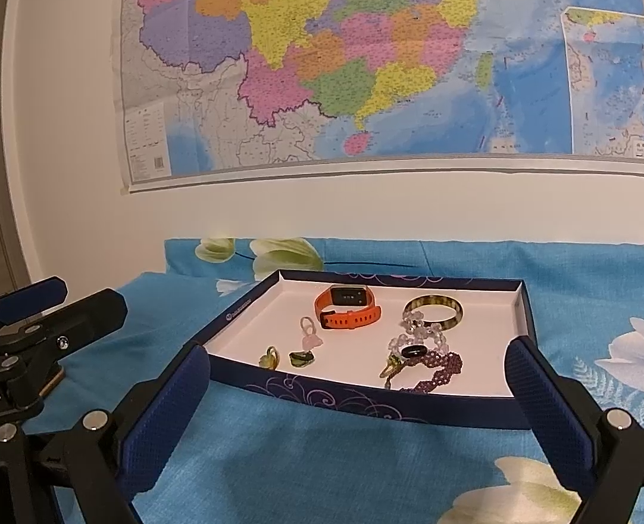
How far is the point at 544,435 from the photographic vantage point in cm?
7.3

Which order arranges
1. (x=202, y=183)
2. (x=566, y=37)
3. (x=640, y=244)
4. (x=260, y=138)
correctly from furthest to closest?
(x=202, y=183)
(x=260, y=138)
(x=640, y=244)
(x=566, y=37)

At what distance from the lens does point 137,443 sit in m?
0.067

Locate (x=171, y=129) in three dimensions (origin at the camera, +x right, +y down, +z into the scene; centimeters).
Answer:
(-27.3, -23.1, 58.2)

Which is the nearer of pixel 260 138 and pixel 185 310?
pixel 185 310

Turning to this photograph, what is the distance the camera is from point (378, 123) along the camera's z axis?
1.434 feet

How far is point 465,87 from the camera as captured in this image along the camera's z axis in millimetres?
376

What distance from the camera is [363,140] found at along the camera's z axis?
1.491 ft

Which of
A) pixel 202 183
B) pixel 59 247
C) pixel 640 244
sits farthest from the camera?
pixel 59 247

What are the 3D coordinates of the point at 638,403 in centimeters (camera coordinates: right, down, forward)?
(23.4, 11.3, 18.3)

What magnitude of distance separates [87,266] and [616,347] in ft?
3.672

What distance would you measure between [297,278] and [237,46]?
35.9 centimetres

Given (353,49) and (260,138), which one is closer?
(353,49)

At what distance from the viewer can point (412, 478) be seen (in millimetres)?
192

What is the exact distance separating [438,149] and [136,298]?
1.562 ft

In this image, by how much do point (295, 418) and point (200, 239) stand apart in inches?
17.02

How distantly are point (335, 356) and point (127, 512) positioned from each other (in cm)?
29.1

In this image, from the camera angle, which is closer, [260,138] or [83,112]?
[260,138]

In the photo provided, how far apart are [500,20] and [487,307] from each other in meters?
0.339

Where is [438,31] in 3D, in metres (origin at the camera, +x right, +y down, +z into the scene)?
(0.135, -0.277, 0.360)

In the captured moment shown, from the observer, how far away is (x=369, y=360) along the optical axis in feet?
1.031

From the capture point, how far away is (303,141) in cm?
48.9

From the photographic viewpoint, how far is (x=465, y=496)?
17.0cm
